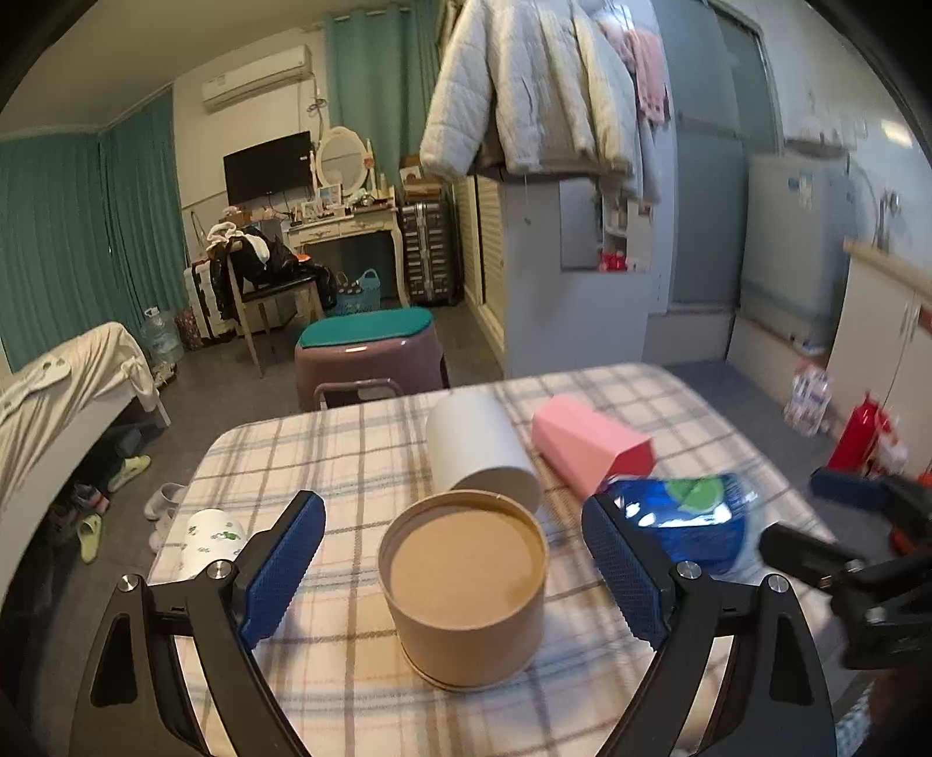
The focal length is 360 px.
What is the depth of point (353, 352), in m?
0.70
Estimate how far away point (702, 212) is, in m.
1.09
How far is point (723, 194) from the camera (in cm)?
104.0
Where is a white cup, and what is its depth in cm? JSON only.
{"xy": [480, 445], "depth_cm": 22.8}
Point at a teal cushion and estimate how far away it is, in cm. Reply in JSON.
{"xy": [369, 328], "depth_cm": 77.4}
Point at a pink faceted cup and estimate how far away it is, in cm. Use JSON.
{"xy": [589, 445], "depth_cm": 23.7}
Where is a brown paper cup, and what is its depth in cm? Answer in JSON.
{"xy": [464, 589], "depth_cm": 12.9}
